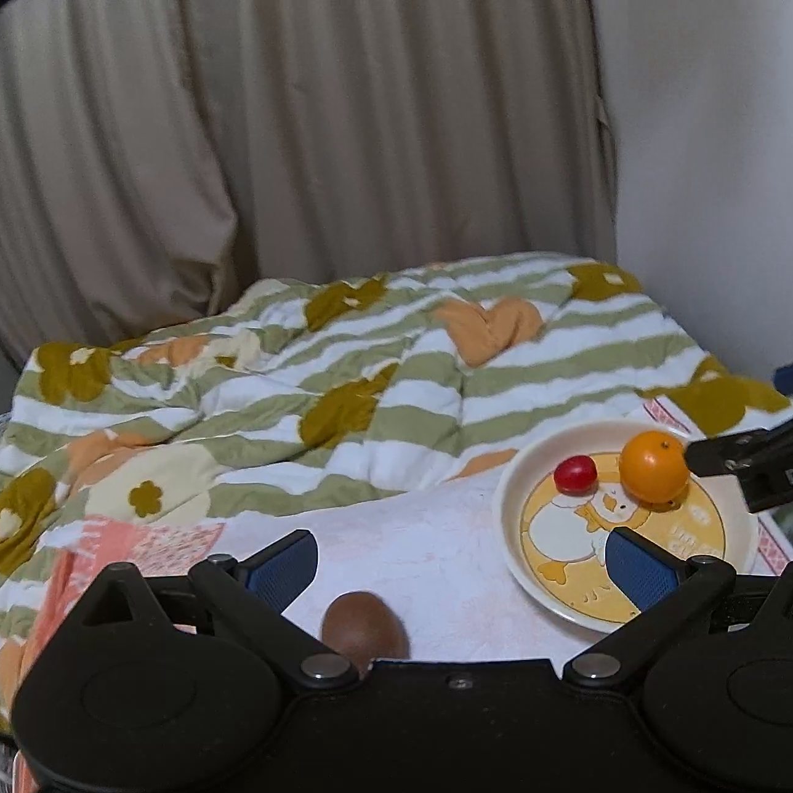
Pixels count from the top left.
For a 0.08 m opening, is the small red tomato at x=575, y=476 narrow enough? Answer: Yep
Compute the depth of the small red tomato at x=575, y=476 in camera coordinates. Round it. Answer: 35 cm
